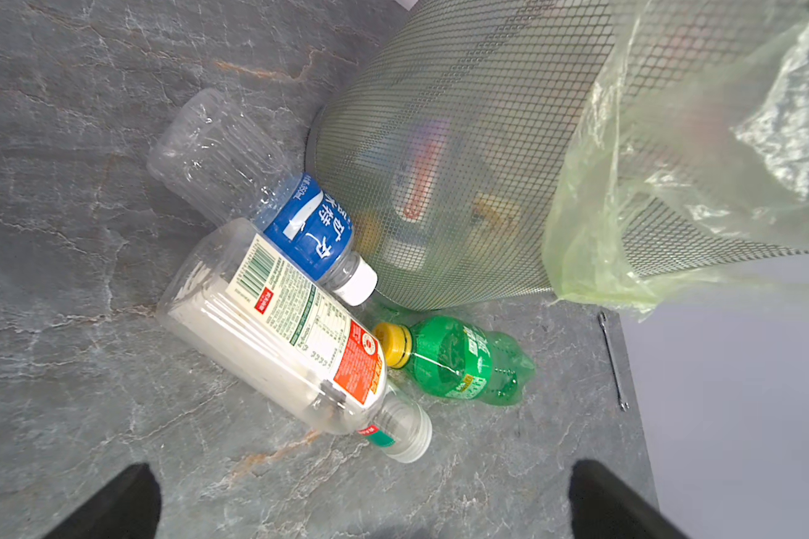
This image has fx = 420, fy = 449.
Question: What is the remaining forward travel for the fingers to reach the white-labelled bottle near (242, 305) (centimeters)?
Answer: 11.0 centimeters

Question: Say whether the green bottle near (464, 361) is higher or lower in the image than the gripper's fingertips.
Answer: Higher

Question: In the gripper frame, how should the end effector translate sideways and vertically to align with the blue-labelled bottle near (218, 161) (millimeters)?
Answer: Left by 75 millimeters, then up by 25 millimeters

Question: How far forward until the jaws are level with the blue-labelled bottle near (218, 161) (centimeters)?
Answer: 16.8 centimeters

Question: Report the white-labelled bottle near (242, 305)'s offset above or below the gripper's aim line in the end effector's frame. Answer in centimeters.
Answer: Down by 2.7 centimeters

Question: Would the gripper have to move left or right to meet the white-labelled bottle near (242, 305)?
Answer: Left

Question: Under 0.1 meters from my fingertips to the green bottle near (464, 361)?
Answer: No

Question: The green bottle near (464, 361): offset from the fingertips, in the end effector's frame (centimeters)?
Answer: Right by 8.7 centimeters, then down by 12.9 centimeters, then forward by 19.0 centimeters

